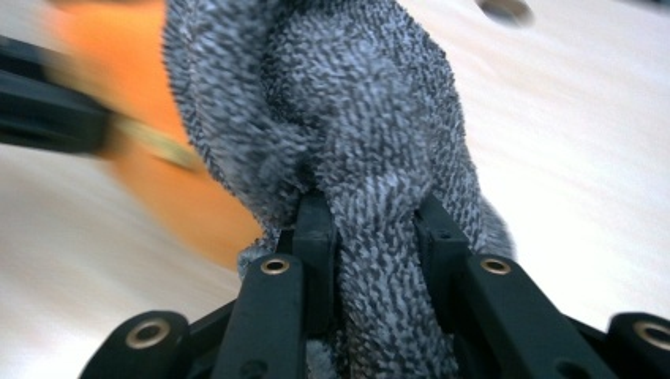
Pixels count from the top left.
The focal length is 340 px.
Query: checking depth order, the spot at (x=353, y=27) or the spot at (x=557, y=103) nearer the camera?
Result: The spot at (x=353, y=27), it seems.
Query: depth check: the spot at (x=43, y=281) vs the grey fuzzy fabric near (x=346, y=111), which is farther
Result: The spot at (x=43, y=281), I'd say.
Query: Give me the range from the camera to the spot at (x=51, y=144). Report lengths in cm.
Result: Around 9.6 cm.
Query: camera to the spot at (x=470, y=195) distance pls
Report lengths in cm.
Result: That's 9.9 cm.
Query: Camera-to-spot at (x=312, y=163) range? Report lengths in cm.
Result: 8.3 cm from the camera.
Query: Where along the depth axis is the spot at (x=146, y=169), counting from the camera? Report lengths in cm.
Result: Roughly 10.3 cm from the viewpoint.
